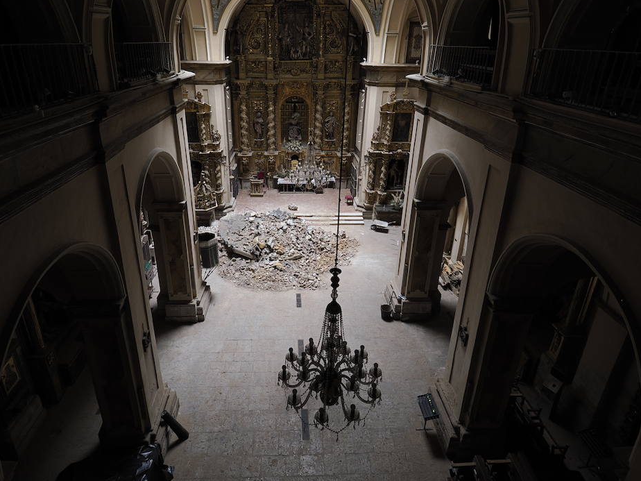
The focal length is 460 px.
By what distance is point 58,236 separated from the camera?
15.2 feet

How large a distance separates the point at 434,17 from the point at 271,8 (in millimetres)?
10523

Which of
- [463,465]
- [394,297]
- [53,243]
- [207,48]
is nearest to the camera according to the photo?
[53,243]

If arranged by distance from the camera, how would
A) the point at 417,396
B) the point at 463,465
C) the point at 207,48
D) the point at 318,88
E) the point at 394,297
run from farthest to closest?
the point at 318,88, the point at 207,48, the point at 394,297, the point at 417,396, the point at 463,465

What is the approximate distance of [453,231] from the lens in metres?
13.9

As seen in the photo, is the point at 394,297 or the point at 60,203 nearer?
the point at 60,203

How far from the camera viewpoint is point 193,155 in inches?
635

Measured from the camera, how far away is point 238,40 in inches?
703

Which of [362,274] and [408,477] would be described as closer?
[408,477]

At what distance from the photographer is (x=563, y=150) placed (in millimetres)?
5027

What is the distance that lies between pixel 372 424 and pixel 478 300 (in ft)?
9.66

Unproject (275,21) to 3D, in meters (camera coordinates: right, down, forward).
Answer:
(-1.83, -8.76, 17.60)

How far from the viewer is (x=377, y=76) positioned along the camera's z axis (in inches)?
617

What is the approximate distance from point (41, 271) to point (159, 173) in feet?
16.1

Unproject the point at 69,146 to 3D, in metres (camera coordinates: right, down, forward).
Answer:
(-2.69, -1.02, 4.70)

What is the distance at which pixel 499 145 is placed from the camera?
20.4ft

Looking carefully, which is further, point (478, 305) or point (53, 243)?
point (478, 305)

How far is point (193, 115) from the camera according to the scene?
1590cm

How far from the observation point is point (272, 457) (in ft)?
25.0

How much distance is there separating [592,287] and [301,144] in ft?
45.1

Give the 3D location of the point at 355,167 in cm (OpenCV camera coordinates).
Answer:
(142, -307, 1884)

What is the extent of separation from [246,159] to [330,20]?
21.9ft

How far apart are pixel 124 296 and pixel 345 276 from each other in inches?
305
